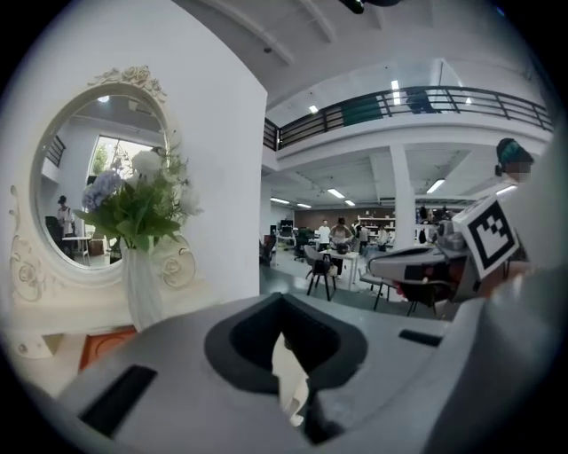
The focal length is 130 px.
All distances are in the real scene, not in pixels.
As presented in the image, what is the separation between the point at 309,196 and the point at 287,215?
45.11 inches

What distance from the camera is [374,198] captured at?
4.66 metres

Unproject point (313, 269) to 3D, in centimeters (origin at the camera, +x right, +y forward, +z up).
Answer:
(44.0, 182.0, -60.1)

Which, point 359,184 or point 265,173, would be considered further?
point 359,184

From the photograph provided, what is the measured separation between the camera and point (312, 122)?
8.501ft

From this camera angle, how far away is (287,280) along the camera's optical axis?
2.70m

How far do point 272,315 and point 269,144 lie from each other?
11.896ft

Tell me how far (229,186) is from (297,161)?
2581mm

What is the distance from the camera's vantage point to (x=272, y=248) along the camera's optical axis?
4035mm

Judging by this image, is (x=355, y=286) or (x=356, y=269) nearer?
(x=355, y=286)

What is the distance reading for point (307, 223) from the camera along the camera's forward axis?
497.8cm

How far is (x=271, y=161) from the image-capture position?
2917 mm

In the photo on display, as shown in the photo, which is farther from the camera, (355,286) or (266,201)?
(266,201)

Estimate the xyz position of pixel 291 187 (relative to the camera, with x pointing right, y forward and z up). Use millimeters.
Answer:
(310, 4563, 1381)

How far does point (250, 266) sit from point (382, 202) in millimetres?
5683

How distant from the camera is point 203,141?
0.45m

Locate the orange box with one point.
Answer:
(97, 347)

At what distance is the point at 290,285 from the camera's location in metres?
2.42
